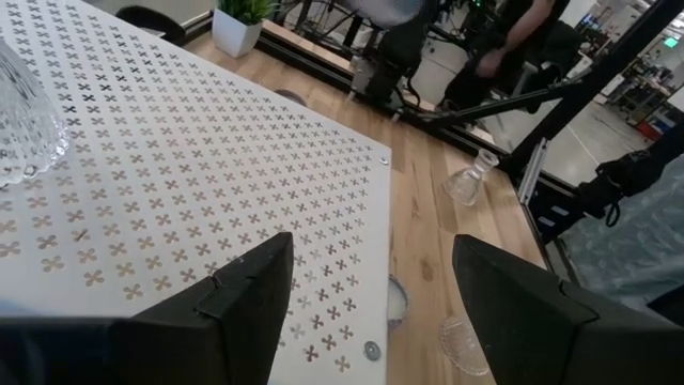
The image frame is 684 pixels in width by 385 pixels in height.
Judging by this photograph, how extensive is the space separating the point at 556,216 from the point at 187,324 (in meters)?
0.999

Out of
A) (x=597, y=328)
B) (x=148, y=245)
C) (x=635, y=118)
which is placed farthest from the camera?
(x=635, y=118)

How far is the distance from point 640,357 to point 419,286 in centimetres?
40.7

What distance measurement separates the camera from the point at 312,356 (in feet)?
0.512

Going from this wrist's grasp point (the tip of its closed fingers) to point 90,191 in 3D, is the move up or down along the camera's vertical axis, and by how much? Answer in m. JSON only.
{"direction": "up", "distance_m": 0.021}

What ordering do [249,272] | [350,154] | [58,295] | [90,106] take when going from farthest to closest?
[350,154], [90,106], [58,295], [249,272]

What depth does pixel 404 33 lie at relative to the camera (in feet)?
2.160

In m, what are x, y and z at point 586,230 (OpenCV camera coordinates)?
(1.861, 0.269, 2.641)

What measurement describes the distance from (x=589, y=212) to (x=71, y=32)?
103.9 centimetres

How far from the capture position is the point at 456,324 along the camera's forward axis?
1.376 ft

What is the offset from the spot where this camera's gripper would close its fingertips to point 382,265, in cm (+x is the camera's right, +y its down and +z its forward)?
(1.3, 2.4, 10.5)

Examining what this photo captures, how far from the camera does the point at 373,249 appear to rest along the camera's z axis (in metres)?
0.222

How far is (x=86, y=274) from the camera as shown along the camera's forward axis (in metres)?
0.140

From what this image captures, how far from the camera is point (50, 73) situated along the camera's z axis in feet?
0.685

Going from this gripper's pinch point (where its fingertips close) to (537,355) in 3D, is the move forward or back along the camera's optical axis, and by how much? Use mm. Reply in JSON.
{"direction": "back", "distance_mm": 41}

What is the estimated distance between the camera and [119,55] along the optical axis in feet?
0.819

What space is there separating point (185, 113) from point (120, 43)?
8.8cm

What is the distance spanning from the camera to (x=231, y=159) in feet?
0.738

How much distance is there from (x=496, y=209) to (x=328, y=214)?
546 millimetres

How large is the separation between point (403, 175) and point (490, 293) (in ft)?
1.755

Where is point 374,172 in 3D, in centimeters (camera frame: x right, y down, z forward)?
(2.5, -1.9, 28.5)

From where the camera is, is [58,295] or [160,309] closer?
[160,309]

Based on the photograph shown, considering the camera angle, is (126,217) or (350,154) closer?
(126,217)

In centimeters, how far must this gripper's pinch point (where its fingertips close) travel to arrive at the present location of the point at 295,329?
7.6

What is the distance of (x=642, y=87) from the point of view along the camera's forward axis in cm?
460.2

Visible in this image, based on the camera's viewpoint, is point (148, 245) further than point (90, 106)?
No

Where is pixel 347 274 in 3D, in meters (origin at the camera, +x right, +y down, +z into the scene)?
(0.002, 0.045, 0.198)
